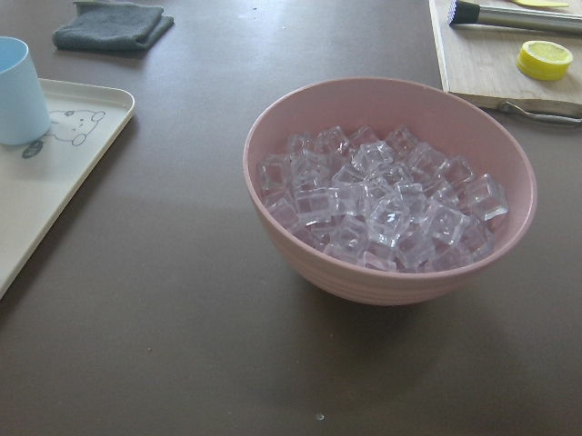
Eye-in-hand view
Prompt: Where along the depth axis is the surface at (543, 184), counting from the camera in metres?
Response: 0.426 m.

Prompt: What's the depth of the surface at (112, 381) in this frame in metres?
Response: The camera is 0.287 m from the surface at (112, 381).

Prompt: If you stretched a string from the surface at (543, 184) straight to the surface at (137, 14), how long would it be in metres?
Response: About 0.566 m, straight-line.

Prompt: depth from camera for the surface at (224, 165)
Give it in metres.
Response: Looks like 0.427 m.

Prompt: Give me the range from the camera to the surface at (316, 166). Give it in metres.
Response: Estimated at 0.343 m.

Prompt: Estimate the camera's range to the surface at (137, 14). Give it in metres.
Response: Approximately 0.600 m.

